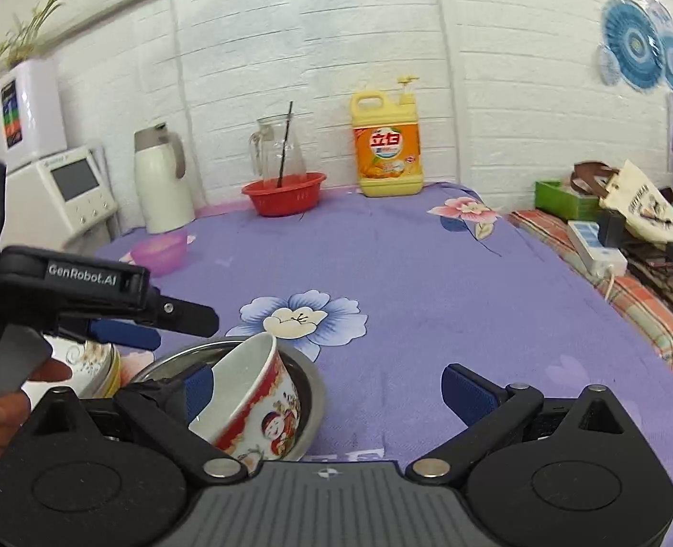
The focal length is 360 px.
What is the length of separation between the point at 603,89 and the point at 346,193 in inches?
32.59

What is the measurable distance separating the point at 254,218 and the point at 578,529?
747mm

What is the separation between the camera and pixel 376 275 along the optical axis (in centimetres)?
41.7

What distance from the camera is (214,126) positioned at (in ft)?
2.638

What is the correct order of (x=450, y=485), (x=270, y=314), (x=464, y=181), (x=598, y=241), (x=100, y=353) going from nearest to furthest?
1. (x=450, y=485)
2. (x=100, y=353)
3. (x=270, y=314)
4. (x=598, y=241)
5. (x=464, y=181)

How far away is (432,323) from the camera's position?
0.315 meters

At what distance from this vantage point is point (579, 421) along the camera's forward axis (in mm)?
66

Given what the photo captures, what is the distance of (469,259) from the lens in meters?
0.421

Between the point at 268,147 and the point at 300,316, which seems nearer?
the point at 300,316

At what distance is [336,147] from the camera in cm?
82.7

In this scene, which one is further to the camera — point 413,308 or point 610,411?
point 413,308

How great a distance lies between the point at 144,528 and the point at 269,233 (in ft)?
1.985

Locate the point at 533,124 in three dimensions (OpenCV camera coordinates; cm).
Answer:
(51.7, -39.2, 77.5)

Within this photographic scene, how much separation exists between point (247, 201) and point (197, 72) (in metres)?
0.369

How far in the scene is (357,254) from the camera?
0.484 meters

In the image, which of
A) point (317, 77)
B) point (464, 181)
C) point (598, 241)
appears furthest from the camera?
point (464, 181)

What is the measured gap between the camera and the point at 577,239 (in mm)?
573

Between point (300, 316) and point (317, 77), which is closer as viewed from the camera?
point (300, 316)

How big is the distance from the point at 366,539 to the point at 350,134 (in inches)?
33.72

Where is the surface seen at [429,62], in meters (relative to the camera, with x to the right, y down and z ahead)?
(0.226, -0.507, 0.730)

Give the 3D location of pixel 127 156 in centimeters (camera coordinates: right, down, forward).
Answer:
(-57.3, -32.7, 82.8)

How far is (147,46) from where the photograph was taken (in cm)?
70.2

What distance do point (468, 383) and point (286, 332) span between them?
0.244 metres
